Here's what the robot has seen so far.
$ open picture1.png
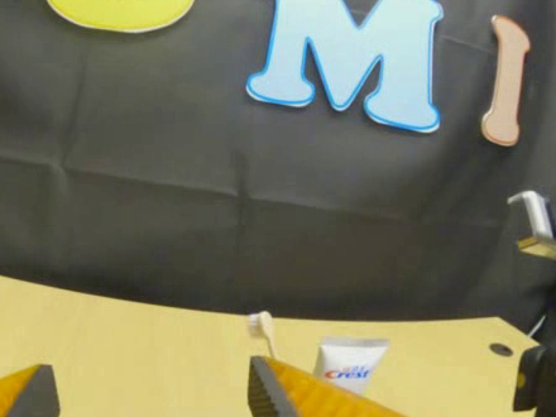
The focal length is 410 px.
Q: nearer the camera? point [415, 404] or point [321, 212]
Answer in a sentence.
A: Out of point [415, 404] and point [321, 212], closest to the camera is point [415, 404].
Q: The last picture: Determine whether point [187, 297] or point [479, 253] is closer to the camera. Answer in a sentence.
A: Of point [187, 297] and point [479, 253], the one in front from the camera's view is point [187, 297].
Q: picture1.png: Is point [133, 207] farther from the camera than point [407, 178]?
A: No.
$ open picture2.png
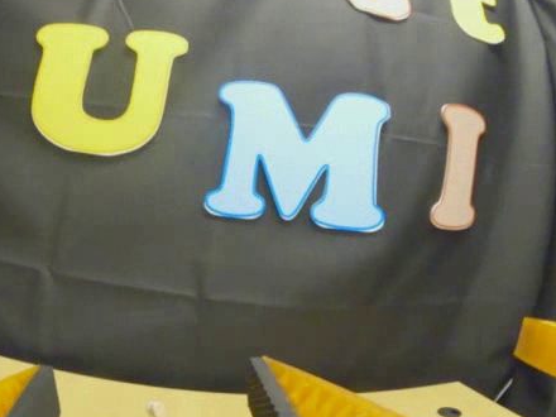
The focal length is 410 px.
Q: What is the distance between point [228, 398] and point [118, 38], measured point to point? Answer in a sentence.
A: The estimated distance from point [118, 38] to point [228, 398] is 98.2 centimetres.
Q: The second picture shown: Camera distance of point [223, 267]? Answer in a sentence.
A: Point [223, 267] is at a depth of 90.2 centimetres.
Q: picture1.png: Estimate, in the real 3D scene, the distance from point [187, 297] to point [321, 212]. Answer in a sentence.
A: The Euclidean distance from point [187, 297] to point [321, 212] measures 34.0 centimetres.
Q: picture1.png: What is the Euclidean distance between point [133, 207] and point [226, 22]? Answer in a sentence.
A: The real-world distance between point [133, 207] and point [226, 22] is approximately 46.5 centimetres.
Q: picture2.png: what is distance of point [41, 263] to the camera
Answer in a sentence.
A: The camera depth at point [41, 263] is 78.6 centimetres.
